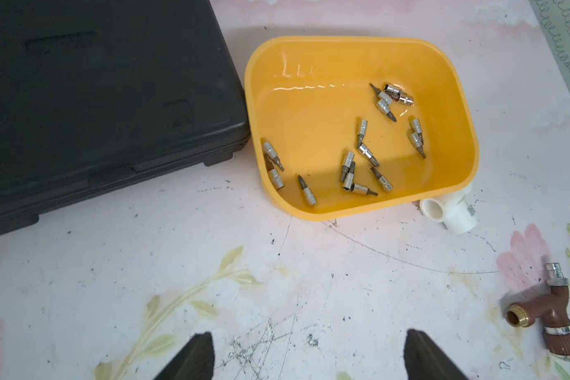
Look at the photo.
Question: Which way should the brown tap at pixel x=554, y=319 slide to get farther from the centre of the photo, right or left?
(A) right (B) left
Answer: A

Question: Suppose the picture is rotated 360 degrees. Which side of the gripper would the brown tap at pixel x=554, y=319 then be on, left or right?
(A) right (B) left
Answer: A

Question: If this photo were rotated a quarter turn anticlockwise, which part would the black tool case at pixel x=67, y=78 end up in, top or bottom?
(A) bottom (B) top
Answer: A

